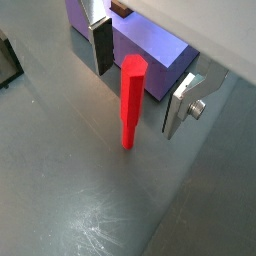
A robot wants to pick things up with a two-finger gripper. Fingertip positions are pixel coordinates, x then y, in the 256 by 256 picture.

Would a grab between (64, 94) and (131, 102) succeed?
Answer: No

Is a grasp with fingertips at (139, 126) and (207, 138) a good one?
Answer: No

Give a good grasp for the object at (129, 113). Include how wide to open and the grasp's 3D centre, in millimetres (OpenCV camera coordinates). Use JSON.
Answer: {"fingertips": [[109, 94], [154, 101]], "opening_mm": 44, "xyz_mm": [7, -22, 153]}

